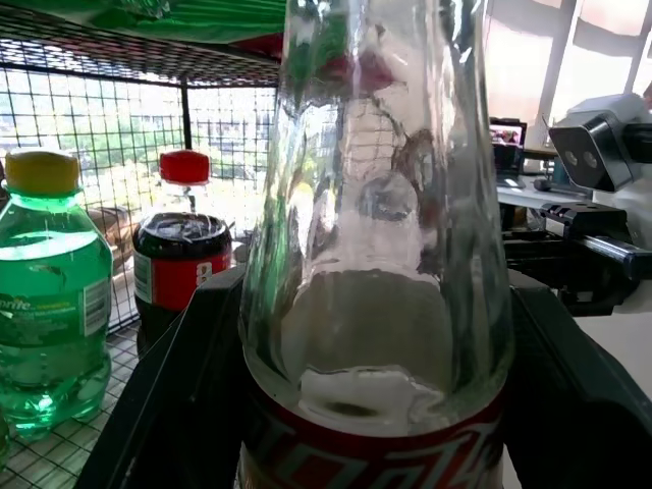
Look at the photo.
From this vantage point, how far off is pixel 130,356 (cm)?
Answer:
30.0 cm or so.
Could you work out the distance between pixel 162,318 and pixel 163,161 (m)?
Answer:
It's about 0.098 m.
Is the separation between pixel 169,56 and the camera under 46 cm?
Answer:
yes
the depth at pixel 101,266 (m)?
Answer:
Roughly 0.216 m.
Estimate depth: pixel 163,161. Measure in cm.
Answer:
Roughly 23.5 cm from the viewpoint.
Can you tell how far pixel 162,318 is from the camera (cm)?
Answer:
It's roughly 25.4 cm from the lens.
